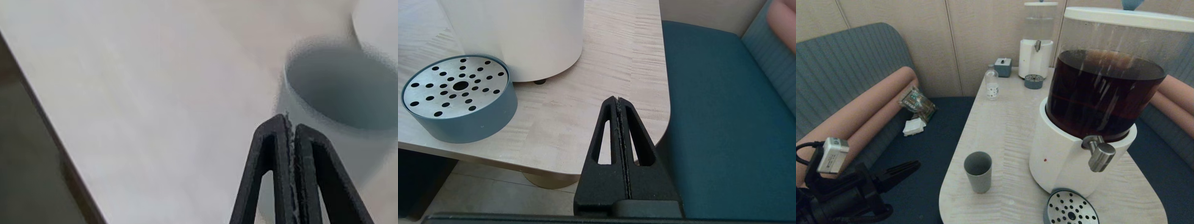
Would you say the spot at pixel (193, 36) is behind the cup located at (349, 95), depth-wise, from the camera's view? (yes/no)
yes
Give me the range from the camera to the spot at pixel (380, 191).
35.0 centimeters
Would you say the spot at pixel (359, 166) is behind the spot at pixel (141, 187), depth-wise, from the camera's view? (yes/no)
no
depth from camera for the spot at pixel (292, 100)
24.4 centimeters
Length of the straight line joining the cup located at (349, 95) and the spot at pixel (292, 100)?
7.0 centimeters
What's the camera depth reading for the spot at pixel (104, 66)?
40.9 centimeters
